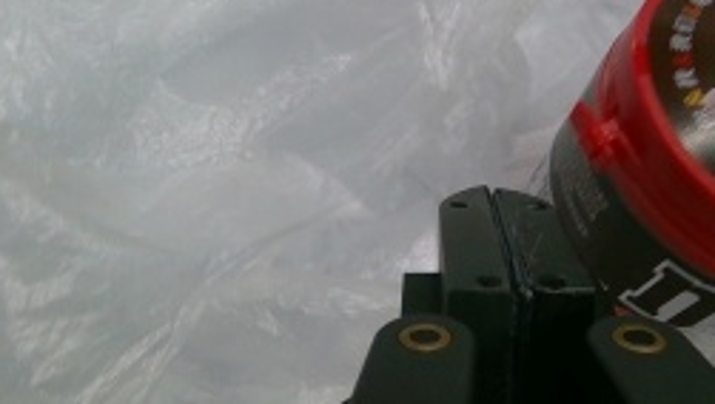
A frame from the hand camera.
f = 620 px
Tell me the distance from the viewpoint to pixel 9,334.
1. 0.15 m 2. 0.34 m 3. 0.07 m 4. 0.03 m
1
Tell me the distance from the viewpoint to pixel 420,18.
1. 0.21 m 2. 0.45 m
1
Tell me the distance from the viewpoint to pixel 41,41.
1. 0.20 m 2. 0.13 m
1
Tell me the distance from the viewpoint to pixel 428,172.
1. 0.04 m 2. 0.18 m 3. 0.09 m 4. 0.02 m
2
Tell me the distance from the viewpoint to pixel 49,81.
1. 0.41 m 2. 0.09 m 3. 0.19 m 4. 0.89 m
3
